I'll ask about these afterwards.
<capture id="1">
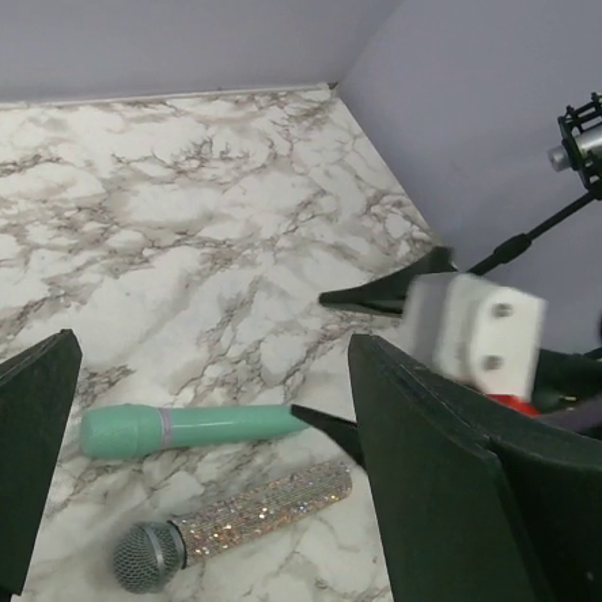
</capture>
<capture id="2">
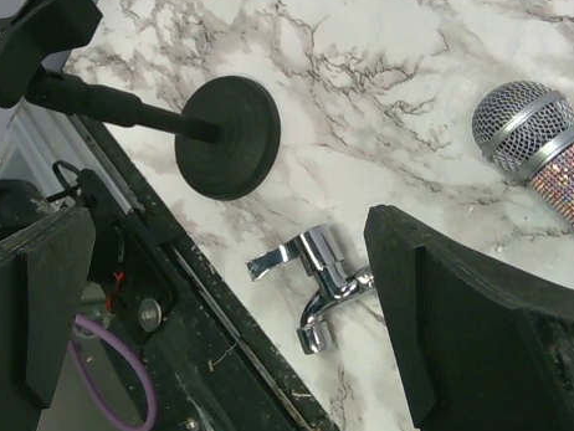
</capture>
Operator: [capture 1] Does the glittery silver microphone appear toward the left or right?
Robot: left
